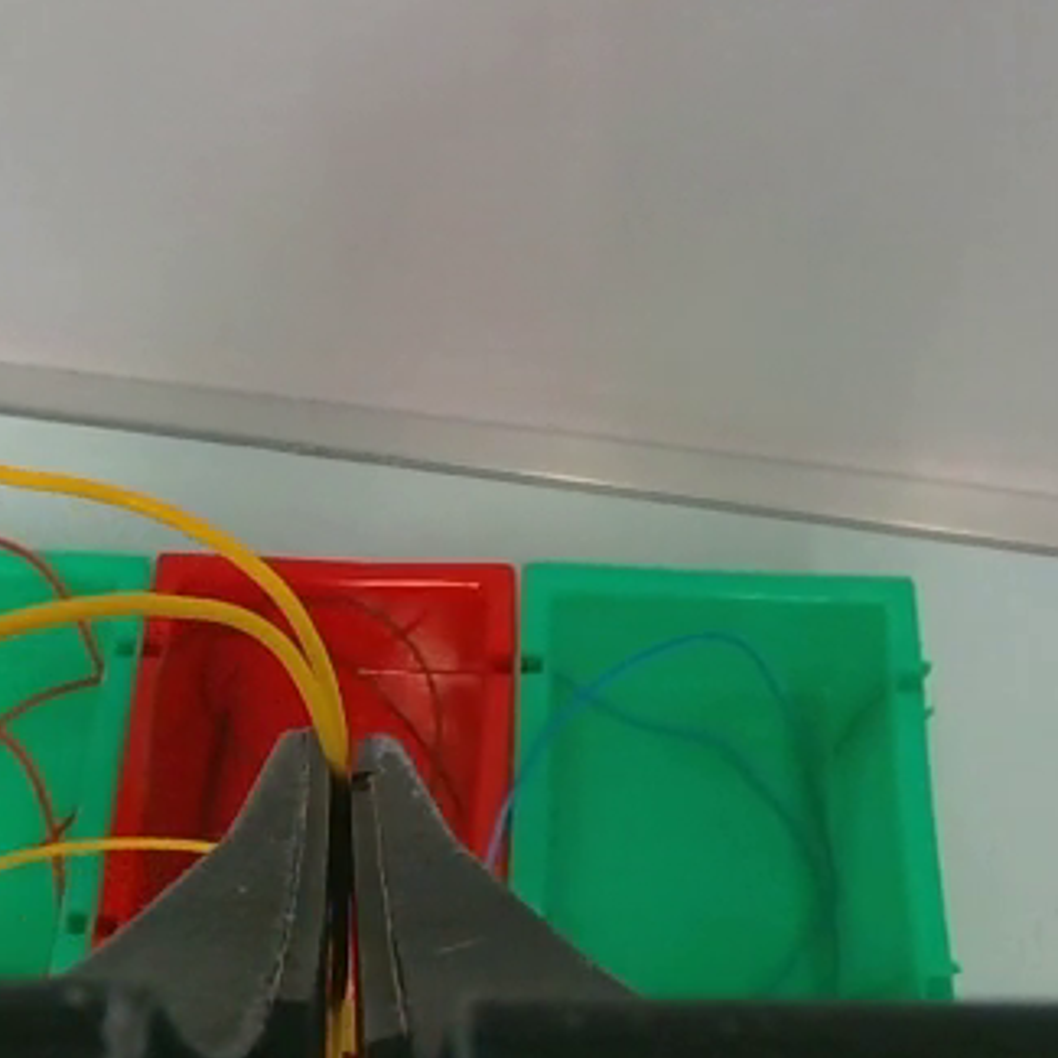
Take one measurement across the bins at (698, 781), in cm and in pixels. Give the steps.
Real size ~ 12.0 cm
Endpoints: (515, 781), (929, 781)
Size in pixels = 929 - 515 = 414 px
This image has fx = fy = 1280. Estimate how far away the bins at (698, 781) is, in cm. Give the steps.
Distance = focal length * real size / size in pixels = 1280 * 12.0 / 414 = 37.1 cm
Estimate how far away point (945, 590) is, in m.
0.469
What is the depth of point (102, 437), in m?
0.550
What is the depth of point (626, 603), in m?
0.402
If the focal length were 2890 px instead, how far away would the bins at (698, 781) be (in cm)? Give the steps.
Distance = focal length * real size / size in pixels = 2890 * 12.0 / 414 = 83.8 cm
